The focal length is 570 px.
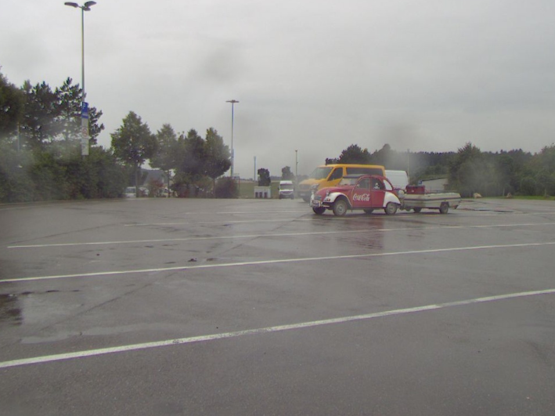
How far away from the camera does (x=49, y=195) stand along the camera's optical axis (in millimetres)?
26879

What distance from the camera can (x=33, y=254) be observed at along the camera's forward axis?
9490mm

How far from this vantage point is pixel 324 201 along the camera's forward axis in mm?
20899

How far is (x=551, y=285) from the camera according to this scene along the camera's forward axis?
27.1 feet

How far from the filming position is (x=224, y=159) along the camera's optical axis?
54.1m

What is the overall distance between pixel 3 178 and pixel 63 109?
35.7 metres

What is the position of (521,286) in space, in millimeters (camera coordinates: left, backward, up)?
(-3258, -8086, -1010)

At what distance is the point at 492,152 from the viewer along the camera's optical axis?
7729cm

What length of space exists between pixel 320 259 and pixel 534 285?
10.6 feet

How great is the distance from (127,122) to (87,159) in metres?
6.55

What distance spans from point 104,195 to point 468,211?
64.8 feet

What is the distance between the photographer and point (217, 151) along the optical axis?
53.8 m

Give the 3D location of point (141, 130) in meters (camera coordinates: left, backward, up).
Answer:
(8.82, -36.27, 4.81)

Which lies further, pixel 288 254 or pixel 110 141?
pixel 110 141

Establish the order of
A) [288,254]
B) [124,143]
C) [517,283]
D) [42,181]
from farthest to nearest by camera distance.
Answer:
[124,143] → [42,181] → [288,254] → [517,283]

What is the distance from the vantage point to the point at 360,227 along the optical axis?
21.7 metres

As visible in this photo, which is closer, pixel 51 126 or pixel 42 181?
pixel 42 181

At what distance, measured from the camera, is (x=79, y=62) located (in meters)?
30.5

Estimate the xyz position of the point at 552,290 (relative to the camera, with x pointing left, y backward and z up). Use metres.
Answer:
(-3.56, -7.87, -1.02)

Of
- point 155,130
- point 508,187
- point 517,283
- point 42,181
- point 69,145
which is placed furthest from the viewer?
point 508,187

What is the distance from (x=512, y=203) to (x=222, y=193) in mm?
34675

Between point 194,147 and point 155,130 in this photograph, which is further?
point 194,147

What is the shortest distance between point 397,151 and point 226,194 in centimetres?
1812
